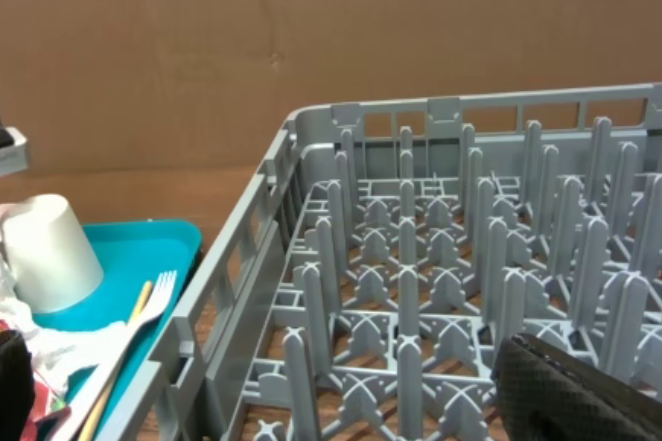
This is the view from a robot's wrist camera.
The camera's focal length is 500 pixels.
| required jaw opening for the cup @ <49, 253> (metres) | 0.064 |
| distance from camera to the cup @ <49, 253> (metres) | 0.406 |
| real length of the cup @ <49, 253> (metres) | 0.097 |
